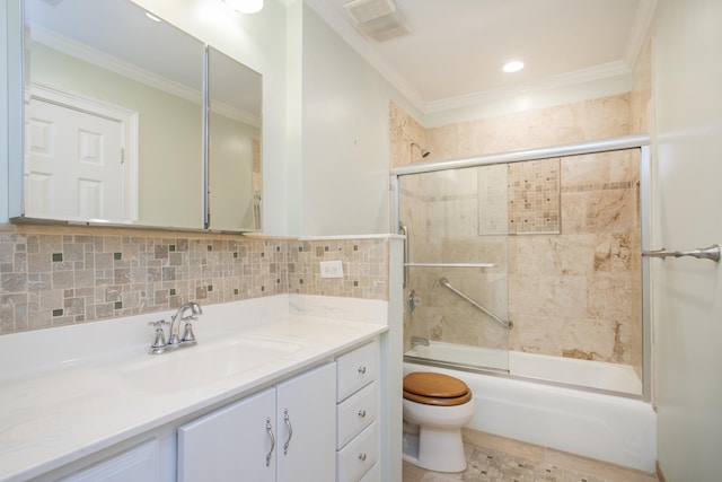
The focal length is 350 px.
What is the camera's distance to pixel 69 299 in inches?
40.7

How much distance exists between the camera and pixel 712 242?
110 cm

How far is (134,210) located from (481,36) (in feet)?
7.44

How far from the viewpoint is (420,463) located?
6.15 feet

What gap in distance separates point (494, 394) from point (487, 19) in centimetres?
229

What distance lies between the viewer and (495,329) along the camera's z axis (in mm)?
2467

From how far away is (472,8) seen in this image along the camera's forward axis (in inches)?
78.7

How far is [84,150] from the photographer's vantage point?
3.43ft

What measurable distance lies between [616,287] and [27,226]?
329 centimetres

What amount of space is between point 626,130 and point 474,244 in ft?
4.75

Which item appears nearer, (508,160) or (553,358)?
(508,160)

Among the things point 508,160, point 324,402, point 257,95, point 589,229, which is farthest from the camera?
point 589,229

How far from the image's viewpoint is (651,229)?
1.88 metres

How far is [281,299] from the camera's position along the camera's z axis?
5.89 ft

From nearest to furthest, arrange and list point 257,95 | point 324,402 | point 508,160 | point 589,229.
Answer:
point 324,402 → point 257,95 → point 508,160 → point 589,229

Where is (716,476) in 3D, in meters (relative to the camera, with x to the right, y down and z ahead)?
(1.09, 0.72, 1.06)

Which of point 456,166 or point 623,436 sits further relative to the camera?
point 456,166

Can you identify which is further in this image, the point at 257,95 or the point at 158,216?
the point at 257,95

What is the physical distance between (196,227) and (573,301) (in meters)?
2.75

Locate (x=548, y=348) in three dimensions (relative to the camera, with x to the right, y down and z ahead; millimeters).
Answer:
(1507, 860, 2771)

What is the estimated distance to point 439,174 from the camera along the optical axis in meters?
2.55

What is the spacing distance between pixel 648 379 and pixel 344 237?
5.91ft

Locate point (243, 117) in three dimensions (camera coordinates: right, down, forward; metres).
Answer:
(-0.54, -0.57, 1.59)
